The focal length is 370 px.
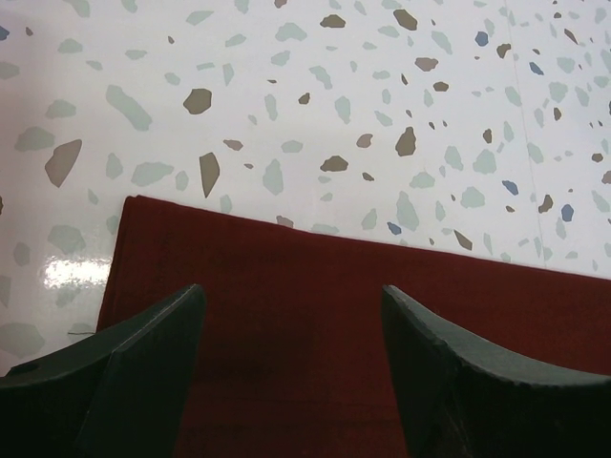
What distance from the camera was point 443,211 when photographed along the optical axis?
0.843 ft

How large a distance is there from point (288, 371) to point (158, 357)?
4.39 inches

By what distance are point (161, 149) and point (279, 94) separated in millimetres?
81

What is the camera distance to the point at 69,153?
194mm

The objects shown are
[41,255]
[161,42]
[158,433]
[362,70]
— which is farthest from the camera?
[362,70]

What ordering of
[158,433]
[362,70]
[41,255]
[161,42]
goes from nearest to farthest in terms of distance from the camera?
1. [158,433]
2. [41,255]
3. [161,42]
4. [362,70]

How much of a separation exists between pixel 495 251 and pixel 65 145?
0.277 meters

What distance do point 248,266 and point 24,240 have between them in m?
0.110

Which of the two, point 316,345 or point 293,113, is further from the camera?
point 293,113

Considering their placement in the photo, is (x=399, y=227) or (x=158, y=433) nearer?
(x=158, y=433)

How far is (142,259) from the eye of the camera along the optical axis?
0.192 metres

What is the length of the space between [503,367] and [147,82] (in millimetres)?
225

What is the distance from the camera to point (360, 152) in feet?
0.808

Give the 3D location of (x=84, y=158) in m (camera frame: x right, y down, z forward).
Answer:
(-0.121, -0.039, 0.196)

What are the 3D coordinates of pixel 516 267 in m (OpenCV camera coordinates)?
(0.141, 0.024, 0.253)

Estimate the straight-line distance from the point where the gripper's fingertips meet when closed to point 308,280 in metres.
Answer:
0.067

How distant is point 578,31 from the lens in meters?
0.341

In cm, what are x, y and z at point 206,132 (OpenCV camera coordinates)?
(-6.2, -5.9, 21.8)

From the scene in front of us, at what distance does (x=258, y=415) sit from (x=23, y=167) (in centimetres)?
17.4

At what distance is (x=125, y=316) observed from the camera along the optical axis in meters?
0.185

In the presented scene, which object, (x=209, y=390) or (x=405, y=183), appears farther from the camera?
(x=405, y=183)

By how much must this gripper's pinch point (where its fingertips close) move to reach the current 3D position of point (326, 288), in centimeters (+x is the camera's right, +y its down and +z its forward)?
(1.7, 0.8, 6.9)

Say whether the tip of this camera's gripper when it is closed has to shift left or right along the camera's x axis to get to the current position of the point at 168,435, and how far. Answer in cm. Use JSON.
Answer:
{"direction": "left", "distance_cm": 3.4}

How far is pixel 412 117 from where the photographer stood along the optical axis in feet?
0.869

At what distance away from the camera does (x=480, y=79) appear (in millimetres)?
292

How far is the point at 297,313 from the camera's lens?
209 millimetres

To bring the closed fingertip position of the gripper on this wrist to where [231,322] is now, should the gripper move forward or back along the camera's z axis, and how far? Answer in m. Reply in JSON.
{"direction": "forward", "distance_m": 0.050}
